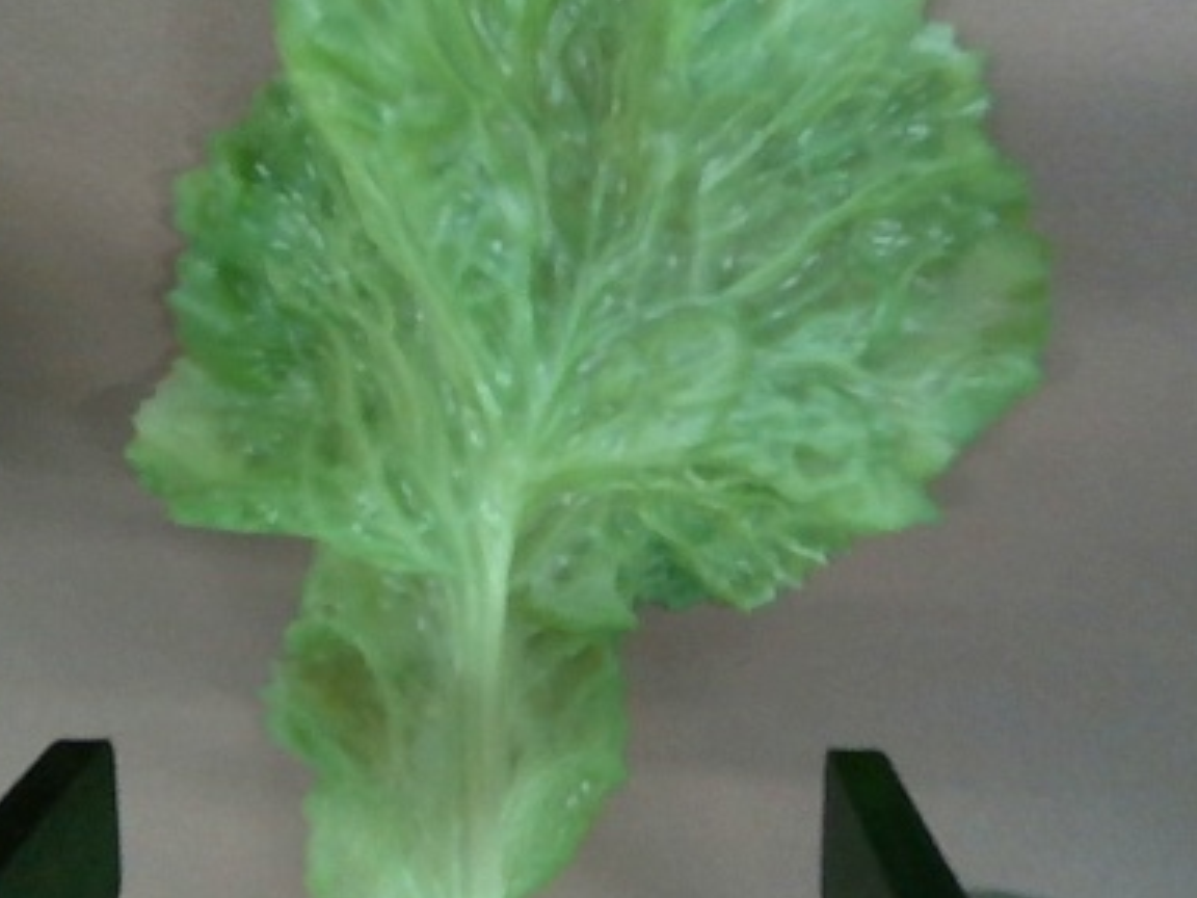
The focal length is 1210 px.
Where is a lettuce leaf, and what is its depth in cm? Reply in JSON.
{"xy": [609, 275], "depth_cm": 15.5}
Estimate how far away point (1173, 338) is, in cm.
17.5
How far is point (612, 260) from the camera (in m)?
0.154
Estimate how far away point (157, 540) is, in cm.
19.3
